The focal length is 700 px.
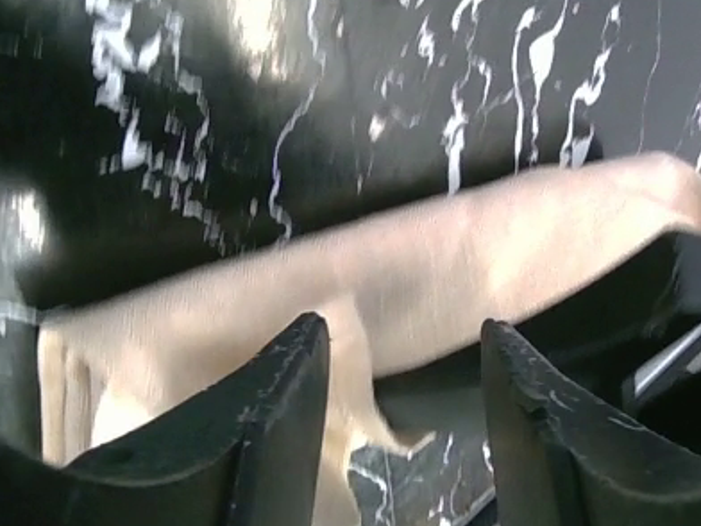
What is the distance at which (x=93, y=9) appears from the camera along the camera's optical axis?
148mm

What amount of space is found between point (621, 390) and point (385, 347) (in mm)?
71

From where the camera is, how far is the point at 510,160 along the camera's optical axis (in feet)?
0.87

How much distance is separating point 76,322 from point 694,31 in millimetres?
298

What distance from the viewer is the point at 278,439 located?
0.300ft

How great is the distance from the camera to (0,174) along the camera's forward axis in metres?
0.15

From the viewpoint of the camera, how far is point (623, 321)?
15.1 cm

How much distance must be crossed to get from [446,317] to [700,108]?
22.6 centimetres

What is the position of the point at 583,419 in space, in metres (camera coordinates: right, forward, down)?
(0.030, 0.087, 0.020)

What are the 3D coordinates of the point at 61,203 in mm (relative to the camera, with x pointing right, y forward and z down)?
(-65, 164, -14)

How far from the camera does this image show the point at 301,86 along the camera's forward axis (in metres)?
0.19

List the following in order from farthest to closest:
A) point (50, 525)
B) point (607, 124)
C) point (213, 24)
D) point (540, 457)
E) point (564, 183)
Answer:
point (607, 124)
point (564, 183)
point (213, 24)
point (540, 457)
point (50, 525)

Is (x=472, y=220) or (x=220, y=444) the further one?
(x=472, y=220)

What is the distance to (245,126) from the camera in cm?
18.5

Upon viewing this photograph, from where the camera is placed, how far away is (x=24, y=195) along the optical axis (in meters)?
0.16

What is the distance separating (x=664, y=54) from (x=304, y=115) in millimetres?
201

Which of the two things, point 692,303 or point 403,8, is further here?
point 403,8

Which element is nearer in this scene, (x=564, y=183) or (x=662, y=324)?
(x=662, y=324)

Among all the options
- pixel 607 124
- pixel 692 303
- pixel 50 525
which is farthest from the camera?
pixel 607 124

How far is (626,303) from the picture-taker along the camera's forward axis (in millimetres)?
152

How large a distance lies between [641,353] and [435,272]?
0.09 meters

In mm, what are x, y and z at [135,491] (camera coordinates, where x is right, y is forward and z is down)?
(-14, 47, 15)

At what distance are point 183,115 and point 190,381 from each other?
0.211 feet
